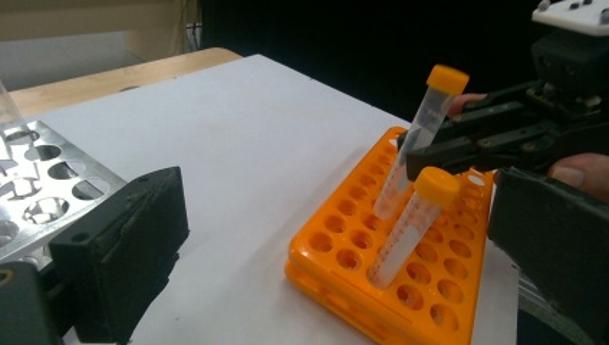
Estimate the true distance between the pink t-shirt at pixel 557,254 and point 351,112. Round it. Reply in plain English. I can't find the pink t-shirt in this picture.
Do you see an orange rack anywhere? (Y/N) Y
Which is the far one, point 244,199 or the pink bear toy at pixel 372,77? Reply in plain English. I can't answer that: there isn't a pink bear toy in the photo.
